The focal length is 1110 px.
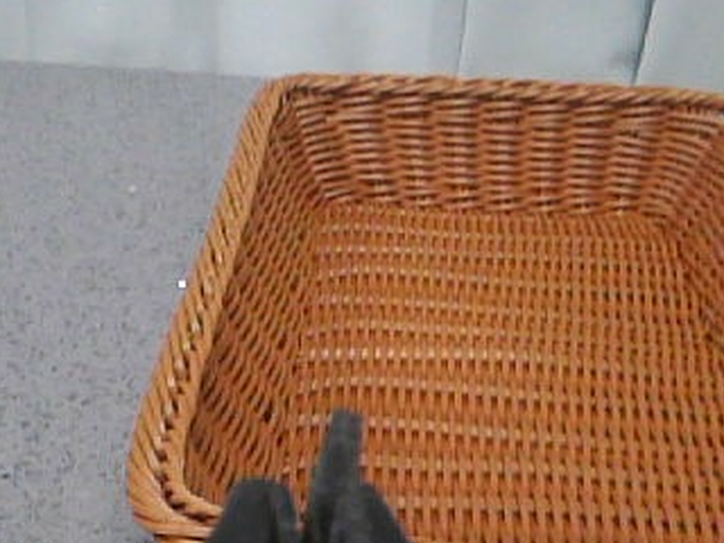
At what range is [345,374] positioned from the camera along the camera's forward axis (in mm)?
429

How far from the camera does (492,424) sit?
1.349ft

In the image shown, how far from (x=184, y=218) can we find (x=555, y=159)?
187 millimetres

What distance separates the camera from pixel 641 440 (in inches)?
16.09

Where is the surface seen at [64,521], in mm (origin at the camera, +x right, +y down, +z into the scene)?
(-99, 83, 365)

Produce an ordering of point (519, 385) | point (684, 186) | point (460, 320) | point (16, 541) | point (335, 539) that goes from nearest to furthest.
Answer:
point (335, 539) < point (16, 541) < point (519, 385) < point (460, 320) < point (684, 186)

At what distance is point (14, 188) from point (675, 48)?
416mm

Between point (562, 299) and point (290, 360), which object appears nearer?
point (290, 360)

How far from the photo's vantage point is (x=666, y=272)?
0.515 m

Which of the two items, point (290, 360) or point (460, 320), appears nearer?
point (290, 360)

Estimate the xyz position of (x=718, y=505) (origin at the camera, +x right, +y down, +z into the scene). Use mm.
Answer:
(121, 80, 382)

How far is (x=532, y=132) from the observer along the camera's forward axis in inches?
21.78

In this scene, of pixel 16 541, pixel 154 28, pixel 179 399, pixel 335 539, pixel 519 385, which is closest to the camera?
pixel 335 539

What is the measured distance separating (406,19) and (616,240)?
25.4 centimetres

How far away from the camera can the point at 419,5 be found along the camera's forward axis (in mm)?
715

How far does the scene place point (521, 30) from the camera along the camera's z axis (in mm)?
716

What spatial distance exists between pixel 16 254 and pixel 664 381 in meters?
0.295

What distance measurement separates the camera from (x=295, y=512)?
0.111 m

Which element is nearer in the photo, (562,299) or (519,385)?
(519,385)

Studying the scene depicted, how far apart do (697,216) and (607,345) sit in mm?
109

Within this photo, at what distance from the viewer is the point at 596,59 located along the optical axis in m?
0.726

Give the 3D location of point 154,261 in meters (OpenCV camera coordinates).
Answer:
(-0.097, -0.005, 0.517)

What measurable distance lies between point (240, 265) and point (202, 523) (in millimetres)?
151
